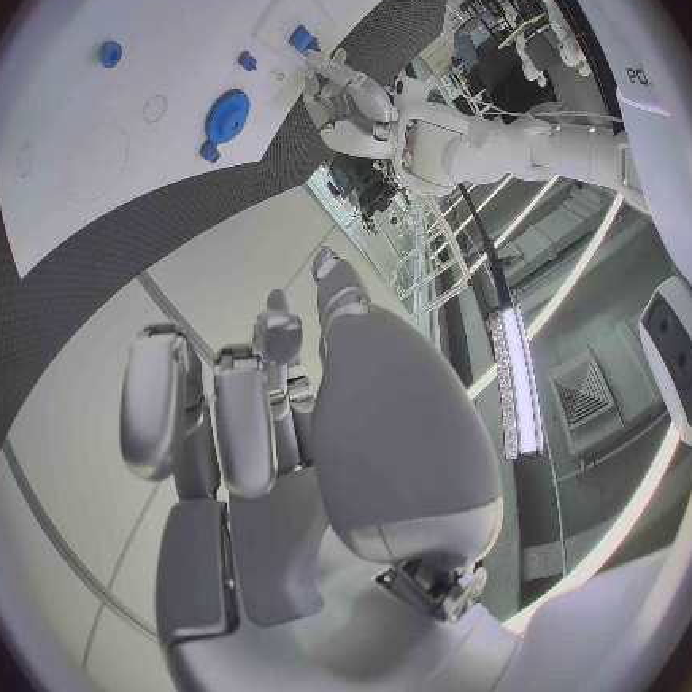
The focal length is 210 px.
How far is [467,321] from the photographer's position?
239.8 centimetres

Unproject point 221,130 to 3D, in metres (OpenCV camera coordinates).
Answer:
(-0.146, -0.203, 0.174)

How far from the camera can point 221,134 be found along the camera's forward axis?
178mm

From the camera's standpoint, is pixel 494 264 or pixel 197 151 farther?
pixel 494 264

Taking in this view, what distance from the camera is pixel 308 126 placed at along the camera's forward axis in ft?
1.215

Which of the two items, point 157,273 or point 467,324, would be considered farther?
point 467,324

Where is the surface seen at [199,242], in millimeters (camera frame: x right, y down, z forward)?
(-760, -429, 894)

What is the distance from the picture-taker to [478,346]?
2.161 metres

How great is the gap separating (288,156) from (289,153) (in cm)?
1.1

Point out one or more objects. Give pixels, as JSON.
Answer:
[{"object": "ceiling vent", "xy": [575, 391]}]

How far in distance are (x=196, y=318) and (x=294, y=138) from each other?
2.902 ft

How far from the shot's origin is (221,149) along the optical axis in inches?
8.72

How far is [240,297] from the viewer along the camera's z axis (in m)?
1.025

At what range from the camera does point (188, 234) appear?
30.5cm

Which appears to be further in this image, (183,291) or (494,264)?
(183,291)

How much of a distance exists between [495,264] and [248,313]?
3.688 feet

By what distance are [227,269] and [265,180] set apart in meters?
0.696

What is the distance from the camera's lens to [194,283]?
904mm
